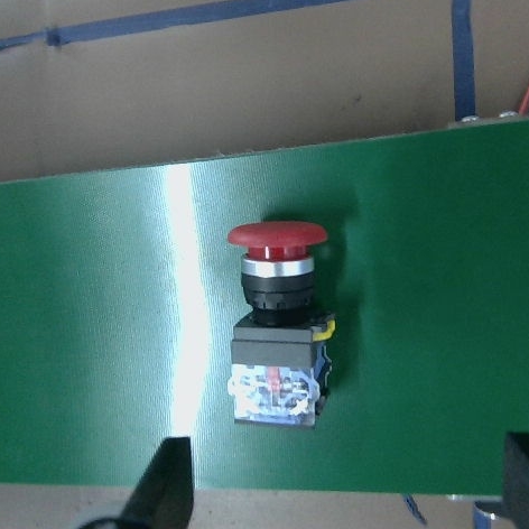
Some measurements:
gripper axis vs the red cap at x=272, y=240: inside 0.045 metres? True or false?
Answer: false
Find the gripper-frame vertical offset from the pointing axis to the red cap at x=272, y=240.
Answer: 0.061 metres up
